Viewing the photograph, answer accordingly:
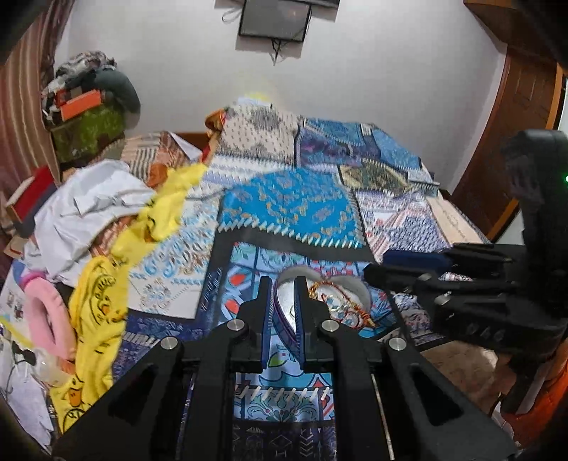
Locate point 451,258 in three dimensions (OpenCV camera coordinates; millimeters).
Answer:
(133, 24, 136)

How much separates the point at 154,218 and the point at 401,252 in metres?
0.386

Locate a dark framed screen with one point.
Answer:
(273, 17)

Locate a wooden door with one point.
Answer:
[525, 106]

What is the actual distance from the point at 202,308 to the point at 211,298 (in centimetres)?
1.5

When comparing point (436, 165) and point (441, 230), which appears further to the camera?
point (436, 165)

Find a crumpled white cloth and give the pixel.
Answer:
(88,205)

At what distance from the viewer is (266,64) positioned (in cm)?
109.7

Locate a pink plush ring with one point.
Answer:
(42, 312)

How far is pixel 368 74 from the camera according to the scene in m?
1.150

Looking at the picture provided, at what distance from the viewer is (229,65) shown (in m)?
1.073

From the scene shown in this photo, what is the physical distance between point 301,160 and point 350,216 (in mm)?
328

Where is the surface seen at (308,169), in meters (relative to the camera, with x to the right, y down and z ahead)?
(0.055, -0.137, 0.492)

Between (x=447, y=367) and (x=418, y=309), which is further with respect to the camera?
(x=418, y=309)

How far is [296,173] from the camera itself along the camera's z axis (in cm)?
44.5

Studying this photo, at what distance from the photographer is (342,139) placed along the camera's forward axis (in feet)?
2.488

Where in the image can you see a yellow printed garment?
[103,308]

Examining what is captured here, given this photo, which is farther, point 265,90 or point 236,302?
point 265,90

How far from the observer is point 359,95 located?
1268 mm

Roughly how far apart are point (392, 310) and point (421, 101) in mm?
1805

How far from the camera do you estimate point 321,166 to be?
20.59 inches

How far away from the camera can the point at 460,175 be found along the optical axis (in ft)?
5.611
